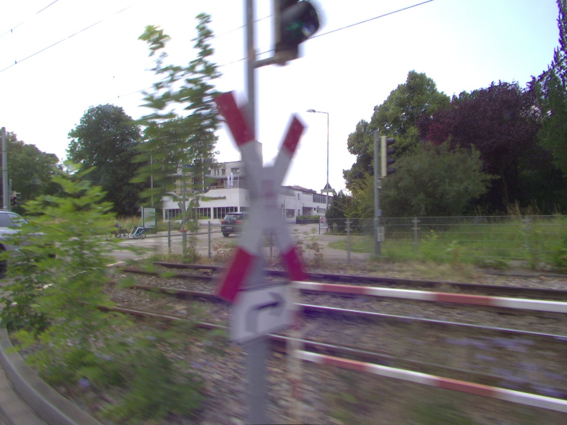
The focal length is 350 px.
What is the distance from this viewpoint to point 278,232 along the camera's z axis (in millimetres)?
2202

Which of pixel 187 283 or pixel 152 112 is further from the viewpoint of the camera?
pixel 187 283

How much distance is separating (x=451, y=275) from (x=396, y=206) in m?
7.54

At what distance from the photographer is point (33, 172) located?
59932mm

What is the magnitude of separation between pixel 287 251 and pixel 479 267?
7986 millimetres

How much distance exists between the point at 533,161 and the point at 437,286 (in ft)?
60.8

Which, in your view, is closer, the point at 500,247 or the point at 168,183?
the point at 168,183

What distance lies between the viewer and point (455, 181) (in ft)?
45.2

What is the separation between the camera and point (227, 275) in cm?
957

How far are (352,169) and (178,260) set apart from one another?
104 ft

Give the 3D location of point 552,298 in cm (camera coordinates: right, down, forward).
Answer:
(488, 150, 626)

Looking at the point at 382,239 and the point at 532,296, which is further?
the point at 382,239

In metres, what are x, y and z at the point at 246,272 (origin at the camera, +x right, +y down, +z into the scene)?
(-1.02, 1.63, 9.70)

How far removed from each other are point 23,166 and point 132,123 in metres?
71.3

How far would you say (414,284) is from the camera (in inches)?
292

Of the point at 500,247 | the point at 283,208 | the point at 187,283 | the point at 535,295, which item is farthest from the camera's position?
the point at 500,247

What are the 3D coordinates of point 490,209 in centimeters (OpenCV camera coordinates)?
(1303, -16, 2180)

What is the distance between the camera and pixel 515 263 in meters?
9.80

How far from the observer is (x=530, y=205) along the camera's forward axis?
72.4ft

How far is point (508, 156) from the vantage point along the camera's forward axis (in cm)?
2013

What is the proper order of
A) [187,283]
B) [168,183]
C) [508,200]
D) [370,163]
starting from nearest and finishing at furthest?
[168,183]
[187,283]
[508,200]
[370,163]

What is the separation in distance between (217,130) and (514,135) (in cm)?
1968

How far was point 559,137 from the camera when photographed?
616 inches
